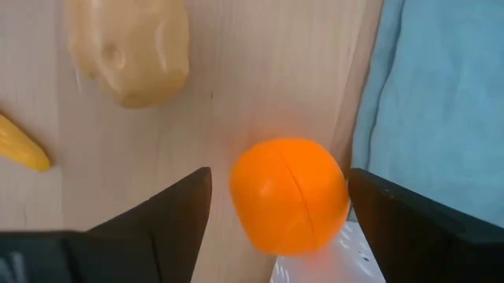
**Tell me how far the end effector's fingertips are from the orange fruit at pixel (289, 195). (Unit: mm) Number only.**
9

